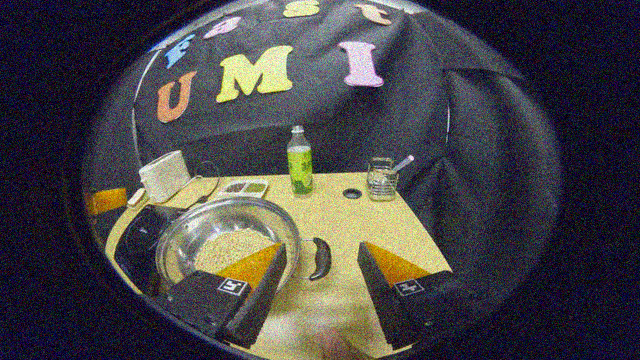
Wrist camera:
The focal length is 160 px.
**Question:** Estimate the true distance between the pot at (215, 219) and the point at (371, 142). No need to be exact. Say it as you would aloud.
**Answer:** six hundred fifty-six millimetres

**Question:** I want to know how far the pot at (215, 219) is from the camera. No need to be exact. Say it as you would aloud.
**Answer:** three hundred one millimetres

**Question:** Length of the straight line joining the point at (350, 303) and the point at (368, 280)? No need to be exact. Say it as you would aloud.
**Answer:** one hundred forty-one millimetres

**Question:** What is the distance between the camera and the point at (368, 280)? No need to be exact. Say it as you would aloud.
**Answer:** ninety-nine millimetres

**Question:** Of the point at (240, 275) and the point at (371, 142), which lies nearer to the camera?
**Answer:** the point at (240, 275)

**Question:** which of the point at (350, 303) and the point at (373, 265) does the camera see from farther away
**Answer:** the point at (350, 303)

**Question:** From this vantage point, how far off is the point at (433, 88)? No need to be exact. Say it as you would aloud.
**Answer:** four hundred eighty-two millimetres

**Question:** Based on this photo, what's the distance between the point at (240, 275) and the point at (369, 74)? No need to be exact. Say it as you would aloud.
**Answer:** seven hundred sixty-eight millimetres

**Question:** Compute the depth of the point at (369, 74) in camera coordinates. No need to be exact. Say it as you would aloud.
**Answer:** five hundred one millimetres

